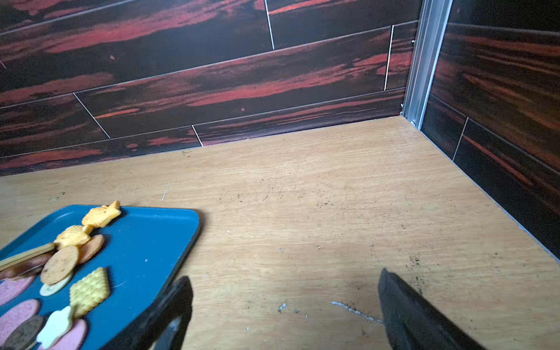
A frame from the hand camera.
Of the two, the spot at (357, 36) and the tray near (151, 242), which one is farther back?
the spot at (357, 36)
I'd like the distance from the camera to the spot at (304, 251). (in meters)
0.221m
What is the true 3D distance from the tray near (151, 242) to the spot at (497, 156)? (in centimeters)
49.6cm
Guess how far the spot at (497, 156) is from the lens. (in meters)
0.278m
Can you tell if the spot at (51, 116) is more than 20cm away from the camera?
yes
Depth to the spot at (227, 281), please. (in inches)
8.3in
